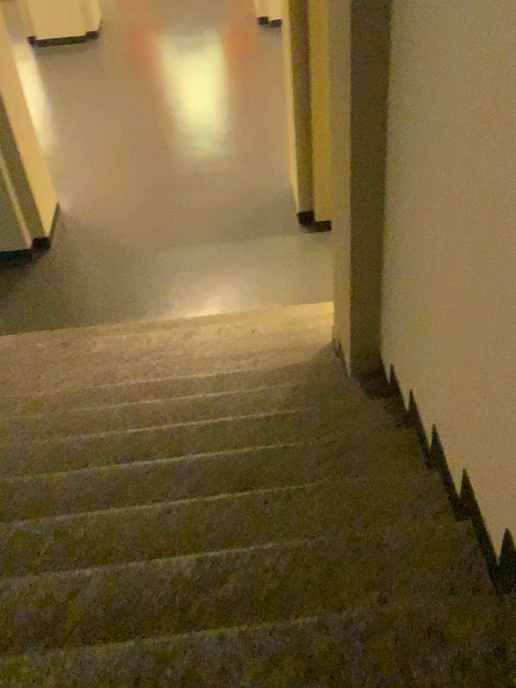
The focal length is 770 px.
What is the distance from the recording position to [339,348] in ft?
11.2

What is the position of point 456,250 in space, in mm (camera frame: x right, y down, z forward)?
(482, -228, 1845)

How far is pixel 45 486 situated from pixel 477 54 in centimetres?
196

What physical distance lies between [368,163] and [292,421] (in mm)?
1030

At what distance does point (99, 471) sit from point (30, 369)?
1.59 m

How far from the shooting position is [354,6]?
7.45 feet

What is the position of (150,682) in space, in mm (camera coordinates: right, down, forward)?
(-224, 708, 1640)

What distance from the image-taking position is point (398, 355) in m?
2.79

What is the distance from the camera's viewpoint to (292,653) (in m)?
1.65

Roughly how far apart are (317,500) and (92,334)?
286cm

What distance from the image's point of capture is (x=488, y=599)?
178 centimetres

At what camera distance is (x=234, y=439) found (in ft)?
9.56

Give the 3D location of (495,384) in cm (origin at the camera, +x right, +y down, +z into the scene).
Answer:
(52, 9, 164)

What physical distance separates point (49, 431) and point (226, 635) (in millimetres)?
1685

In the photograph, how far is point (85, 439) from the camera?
3.07m

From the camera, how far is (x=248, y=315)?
486 centimetres

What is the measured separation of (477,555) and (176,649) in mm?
788

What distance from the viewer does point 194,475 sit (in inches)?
104
